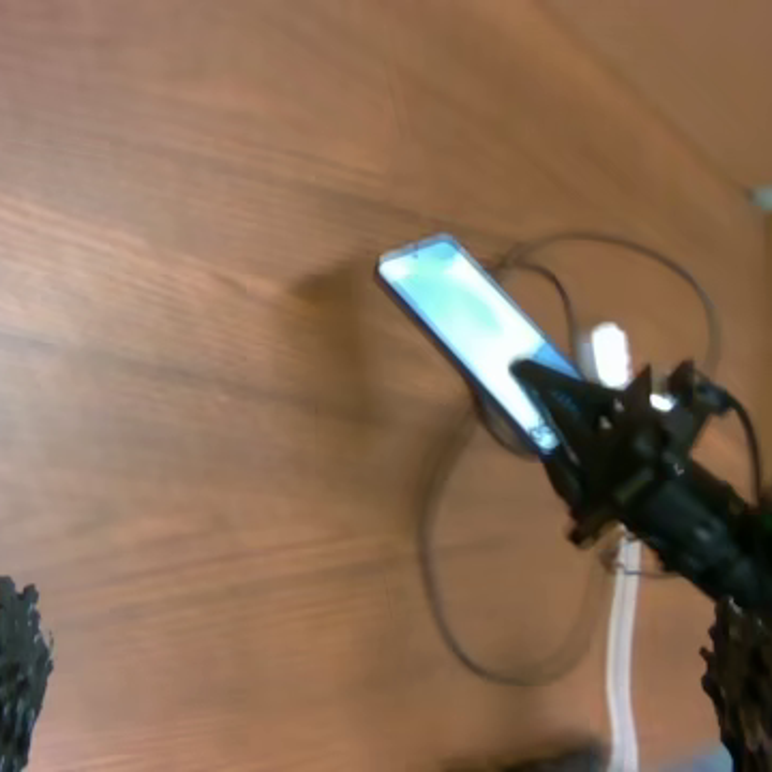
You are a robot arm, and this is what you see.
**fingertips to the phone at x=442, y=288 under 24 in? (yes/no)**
yes

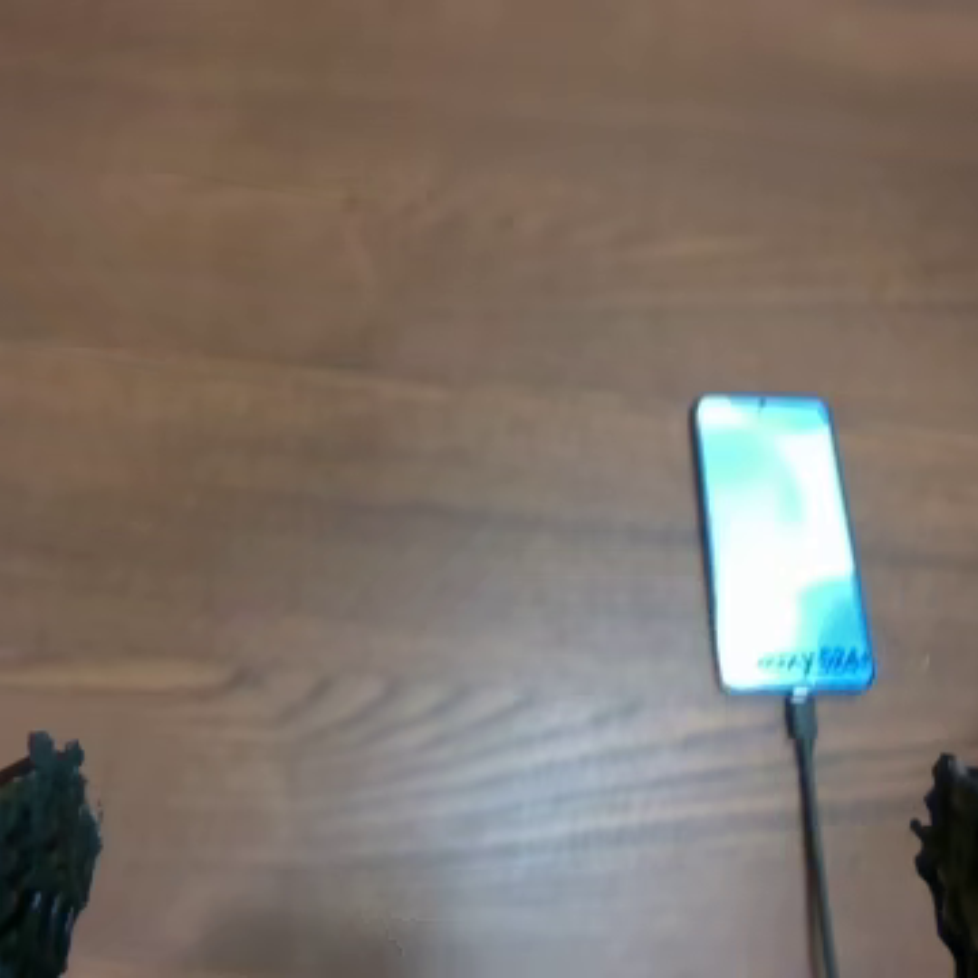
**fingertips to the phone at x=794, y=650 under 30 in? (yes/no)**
yes

